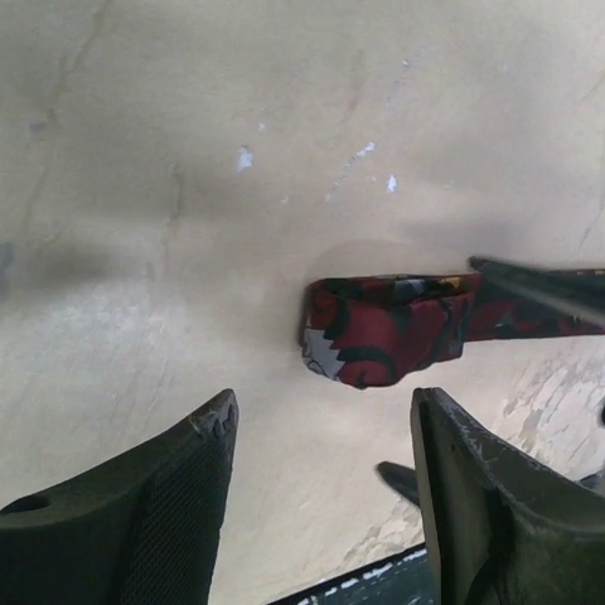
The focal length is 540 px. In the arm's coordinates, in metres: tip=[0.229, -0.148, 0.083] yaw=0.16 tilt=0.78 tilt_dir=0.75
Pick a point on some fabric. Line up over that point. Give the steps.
Fabric: pixel (393, 324)
Where the gripper would land: (215, 310)
Gap right in the image ~ 0.052 m
Gap up in the image ~ -0.006 m
Image right, in the arm's axes = (cos(yaw), sin(yaw)) = (cos(0.16), sin(0.16)) = (0.987, 0.159)
Image up, in the arm's axes = (-sin(yaw), cos(yaw)) = (-0.159, 0.987)
Move = gap right * image right + gap up * image up = 0.052 * (0.987, 0.159) + (-0.006) * (-0.159, 0.987) = (0.052, 0.002) m
Goal = tip + move = (0.229, -0.148) + (0.052, 0.002) = (0.281, -0.146) m
Distance to move = sqrt(0.052**2 + 0.002**2) = 0.052 m
Lined up to begin with (within 0.02 m)? 0.052 >= 0.02, so no
